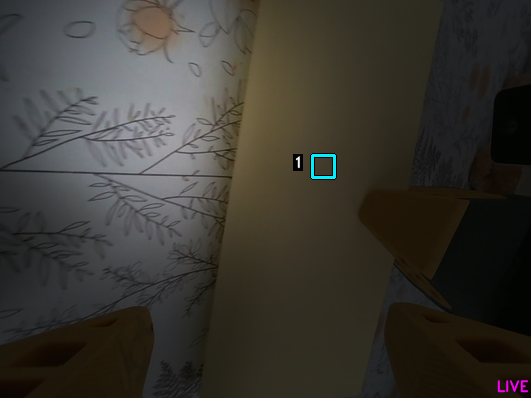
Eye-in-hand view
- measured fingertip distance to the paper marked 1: 0.07 m.
